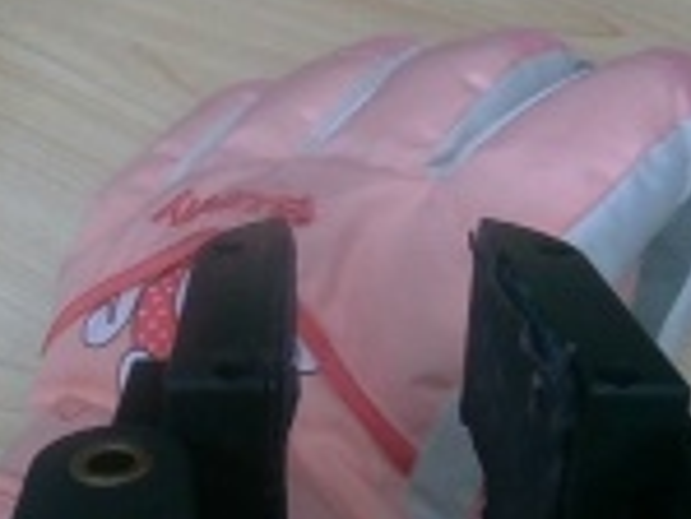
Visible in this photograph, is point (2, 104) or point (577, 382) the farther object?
point (2, 104)

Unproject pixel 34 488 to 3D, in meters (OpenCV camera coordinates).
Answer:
(-0.021, 0.016, 0.067)

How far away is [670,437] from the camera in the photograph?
77mm

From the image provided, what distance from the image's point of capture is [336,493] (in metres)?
0.127

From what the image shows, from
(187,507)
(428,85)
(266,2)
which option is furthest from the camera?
(266,2)

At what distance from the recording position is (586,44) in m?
0.288

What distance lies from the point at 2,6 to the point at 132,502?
25.6 centimetres

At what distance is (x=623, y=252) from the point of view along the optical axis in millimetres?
163

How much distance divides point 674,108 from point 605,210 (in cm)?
2.5

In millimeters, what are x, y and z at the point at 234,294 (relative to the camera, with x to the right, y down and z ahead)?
(-10, 3, 90)

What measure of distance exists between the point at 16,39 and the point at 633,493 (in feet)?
0.819

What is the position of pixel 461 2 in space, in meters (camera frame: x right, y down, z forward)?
(0.033, -0.074, 0.294)

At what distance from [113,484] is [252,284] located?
2.8cm

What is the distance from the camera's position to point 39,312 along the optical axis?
0.240 metres

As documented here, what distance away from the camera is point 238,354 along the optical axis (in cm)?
7.9

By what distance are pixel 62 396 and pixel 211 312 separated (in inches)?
3.56

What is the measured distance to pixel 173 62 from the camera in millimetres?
280

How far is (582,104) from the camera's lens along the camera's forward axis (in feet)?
0.560

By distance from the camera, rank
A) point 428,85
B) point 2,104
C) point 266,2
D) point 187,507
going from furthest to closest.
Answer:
1. point 266,2
2. point 2,104
3. point 428,85
4. point 187,507

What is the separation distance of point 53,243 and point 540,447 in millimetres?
190

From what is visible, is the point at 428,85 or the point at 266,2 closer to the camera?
the point at 428,85

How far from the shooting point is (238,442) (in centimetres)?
7.6

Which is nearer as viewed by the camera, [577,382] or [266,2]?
[577,382]
